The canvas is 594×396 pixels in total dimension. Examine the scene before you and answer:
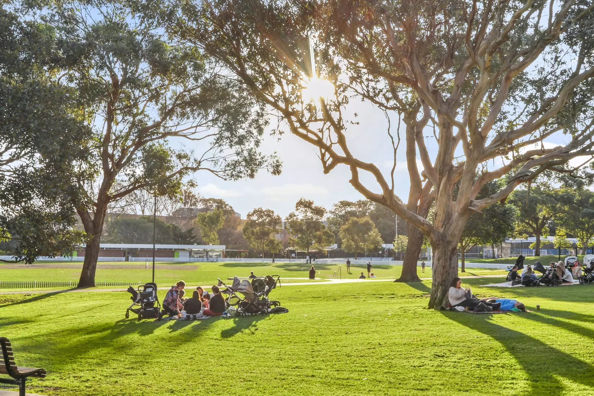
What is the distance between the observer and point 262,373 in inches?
347

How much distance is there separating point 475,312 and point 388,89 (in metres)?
8.42

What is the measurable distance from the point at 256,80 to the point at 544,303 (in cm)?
1110

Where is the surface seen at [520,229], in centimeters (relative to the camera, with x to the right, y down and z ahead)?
(2952, 422, 7770)

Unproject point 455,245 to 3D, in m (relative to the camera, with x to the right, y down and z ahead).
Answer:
(4.79, 1.44, 17.65)

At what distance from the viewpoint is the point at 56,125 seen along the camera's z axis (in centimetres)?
1556

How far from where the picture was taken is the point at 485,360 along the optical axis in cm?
941

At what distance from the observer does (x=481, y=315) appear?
599 inches

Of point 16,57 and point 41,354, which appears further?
point 16,57

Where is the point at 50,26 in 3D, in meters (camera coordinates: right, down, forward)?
(-10.76, -7.47, 24.62)

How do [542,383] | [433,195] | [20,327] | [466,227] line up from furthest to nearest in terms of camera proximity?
[466,227], [433,195], [20,327], [542,383]

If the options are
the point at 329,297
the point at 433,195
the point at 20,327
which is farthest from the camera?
the point at 433,195

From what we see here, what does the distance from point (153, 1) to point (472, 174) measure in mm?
13680

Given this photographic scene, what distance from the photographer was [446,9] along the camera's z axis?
55.1 feet

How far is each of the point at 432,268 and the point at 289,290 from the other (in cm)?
1075

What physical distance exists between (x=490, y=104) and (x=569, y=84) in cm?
636

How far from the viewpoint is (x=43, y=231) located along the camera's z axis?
53.8ft

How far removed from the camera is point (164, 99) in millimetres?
31070

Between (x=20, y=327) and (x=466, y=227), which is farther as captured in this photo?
(x=466, y=227)

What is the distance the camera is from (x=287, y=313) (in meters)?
17.0

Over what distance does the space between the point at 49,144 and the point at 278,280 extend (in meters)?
18.9

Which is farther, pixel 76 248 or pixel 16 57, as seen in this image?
pixel 76 248

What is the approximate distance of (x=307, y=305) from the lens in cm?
2020
